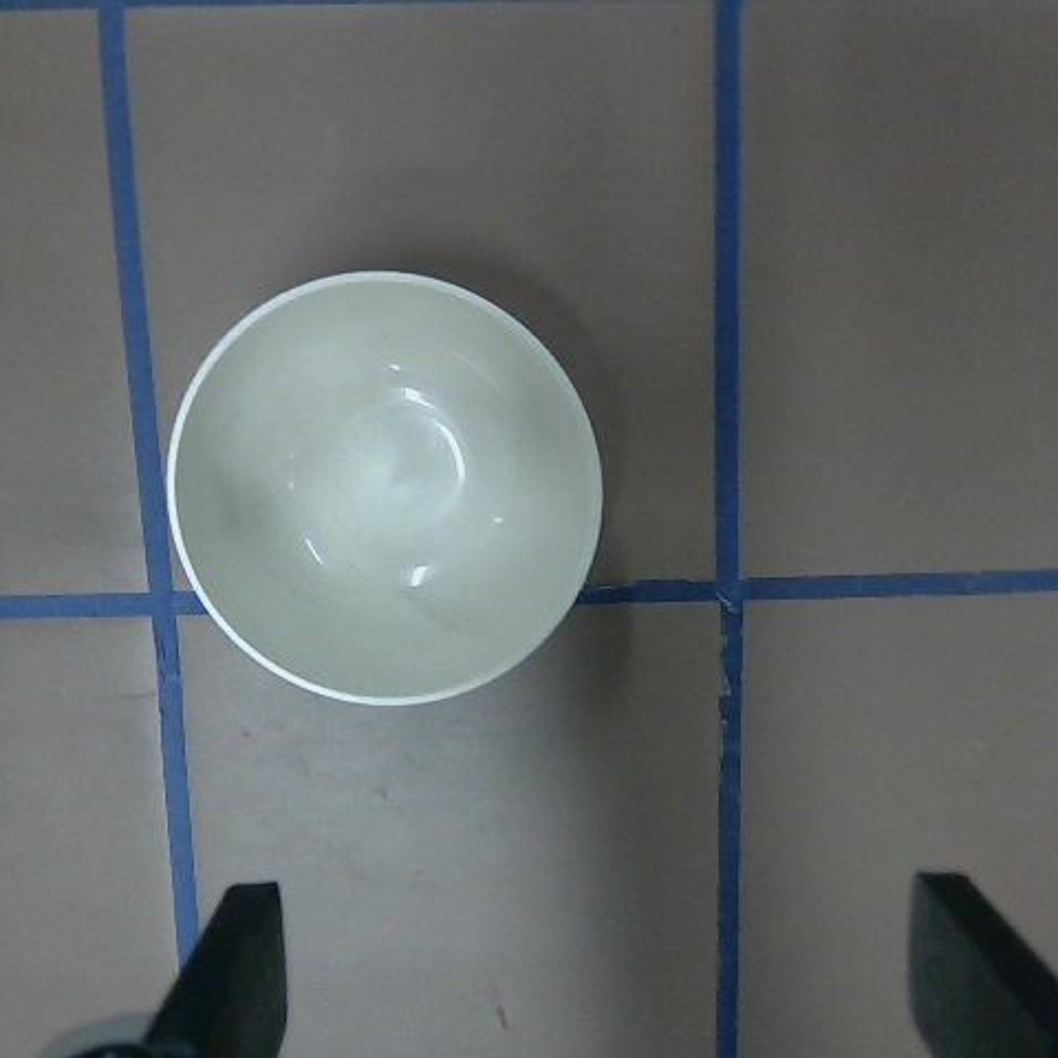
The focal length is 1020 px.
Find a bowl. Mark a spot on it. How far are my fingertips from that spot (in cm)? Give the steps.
Where the fingertips would meet: pixel (589, 899), depth ~ 16.0 cm
Bowl: pixel (384, 474), depth ~ 42.5 cm
Ahead = object depth - fingertip depth = 42.5 - 16.0 = 26.5 cm
Right of the fingertips ~ -6.5 cm
Down from the fingertips ~ -8.2 cm
Straight-line distance = sqrt(ahead**2 + right**2 + down**2) = sqrt(26.5**2 + (-6.5)**2 + (-8.2)**2) = 28.5 cm
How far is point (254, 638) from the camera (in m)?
0.38
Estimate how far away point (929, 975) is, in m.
0.14
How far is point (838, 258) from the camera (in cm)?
41.5
